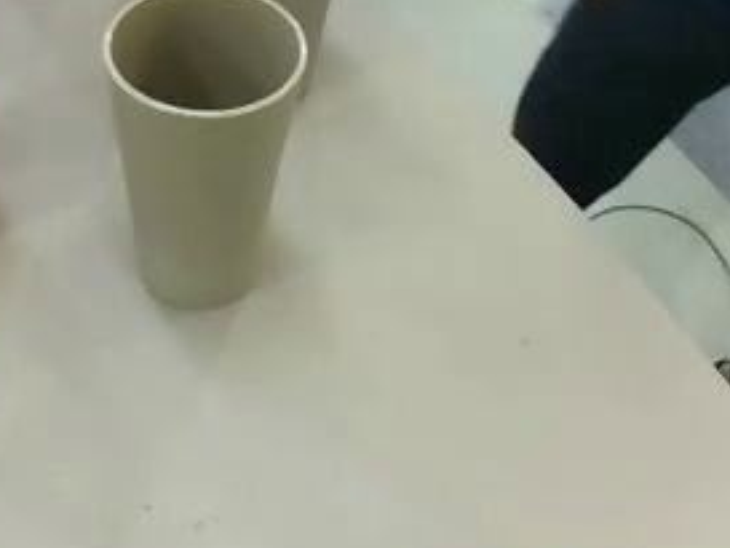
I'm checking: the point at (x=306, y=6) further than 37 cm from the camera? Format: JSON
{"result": true}
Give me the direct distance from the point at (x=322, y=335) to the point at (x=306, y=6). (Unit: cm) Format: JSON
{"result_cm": 19.1}
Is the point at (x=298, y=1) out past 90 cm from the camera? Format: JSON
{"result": false}
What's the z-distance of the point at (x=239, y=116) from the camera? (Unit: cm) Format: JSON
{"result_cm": 38.2}
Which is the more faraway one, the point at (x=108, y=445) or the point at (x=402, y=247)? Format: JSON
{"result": "point at (x=402, y=247)"}
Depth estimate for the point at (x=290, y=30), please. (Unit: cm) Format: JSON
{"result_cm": 41.4}
